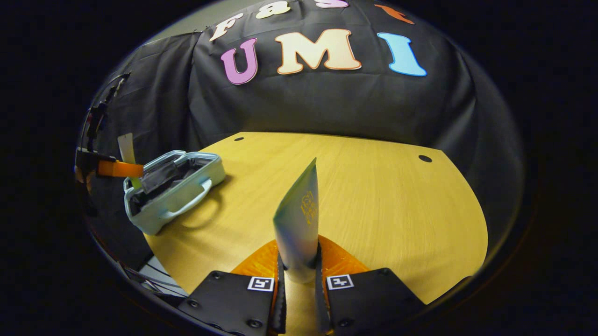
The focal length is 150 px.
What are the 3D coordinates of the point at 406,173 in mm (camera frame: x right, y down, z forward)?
(335, 5, 377)

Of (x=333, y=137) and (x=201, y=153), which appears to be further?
(x=333, y=137)

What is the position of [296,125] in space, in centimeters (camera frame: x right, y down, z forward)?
(-1.3, -27.1, 73.8)

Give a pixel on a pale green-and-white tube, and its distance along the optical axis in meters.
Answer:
(299,219), 0.089 meters

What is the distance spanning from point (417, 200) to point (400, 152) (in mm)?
311

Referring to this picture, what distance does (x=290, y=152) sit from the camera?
55.9cm

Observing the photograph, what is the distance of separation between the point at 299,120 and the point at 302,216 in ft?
2.31

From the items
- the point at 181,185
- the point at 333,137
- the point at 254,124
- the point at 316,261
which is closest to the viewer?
the point at 316,261

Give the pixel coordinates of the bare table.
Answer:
[387, 200]

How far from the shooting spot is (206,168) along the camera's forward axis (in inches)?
13.13

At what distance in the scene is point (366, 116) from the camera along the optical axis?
1.923ft

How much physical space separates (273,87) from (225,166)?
51.0 cm

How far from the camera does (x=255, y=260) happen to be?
93mm

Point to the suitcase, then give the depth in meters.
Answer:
[180, 198], 0.264 meters

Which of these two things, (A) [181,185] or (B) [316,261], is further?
(A) [181,185]

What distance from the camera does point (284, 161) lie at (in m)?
0.50

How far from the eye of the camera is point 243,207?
31.4 centimetres

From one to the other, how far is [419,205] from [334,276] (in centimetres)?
32.5

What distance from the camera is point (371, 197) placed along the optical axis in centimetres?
31.3

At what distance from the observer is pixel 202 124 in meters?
0.89
